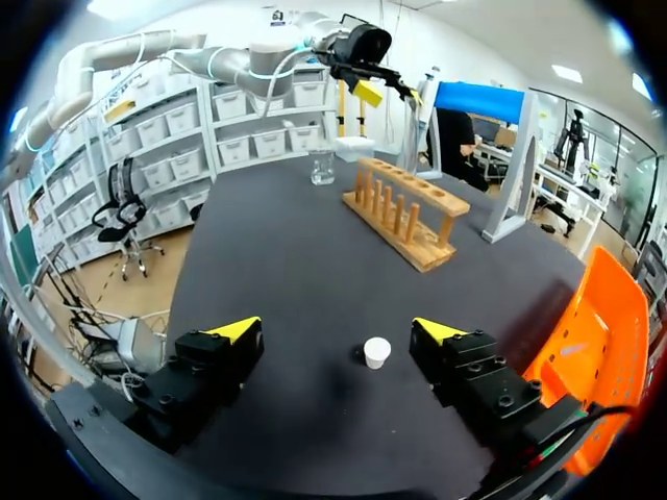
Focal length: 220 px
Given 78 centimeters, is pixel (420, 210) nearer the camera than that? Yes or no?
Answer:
yes
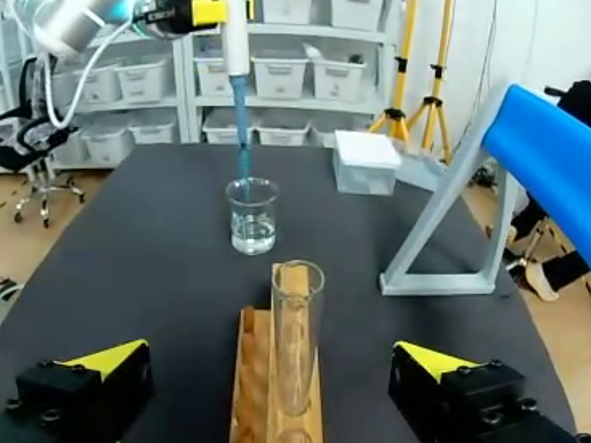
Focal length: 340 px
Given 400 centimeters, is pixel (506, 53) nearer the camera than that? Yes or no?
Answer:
yes
